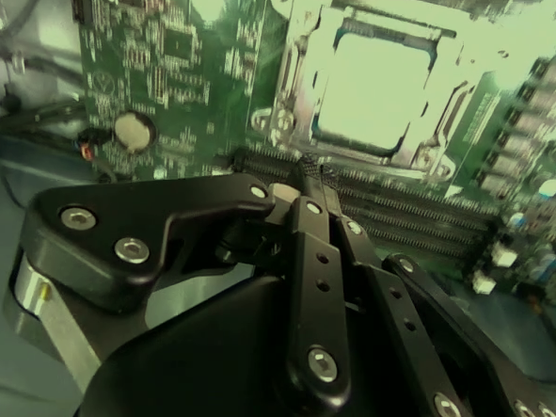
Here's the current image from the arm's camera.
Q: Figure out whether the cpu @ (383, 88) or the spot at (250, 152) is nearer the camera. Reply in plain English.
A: That's the cpu @ (383, 88).
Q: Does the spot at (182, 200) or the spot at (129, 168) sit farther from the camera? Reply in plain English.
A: That's the spot at (129, 168).
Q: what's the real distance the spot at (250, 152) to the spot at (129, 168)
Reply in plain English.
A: It comes to 7.6 centimetres.
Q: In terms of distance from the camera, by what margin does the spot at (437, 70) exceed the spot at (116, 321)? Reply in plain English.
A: Just about 8.5 centimetres.
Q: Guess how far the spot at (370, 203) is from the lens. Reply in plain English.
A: Looks like 19.9 centimetres.
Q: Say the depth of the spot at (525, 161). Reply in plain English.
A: Roughly 17.2 centimetres from the viewpoint.
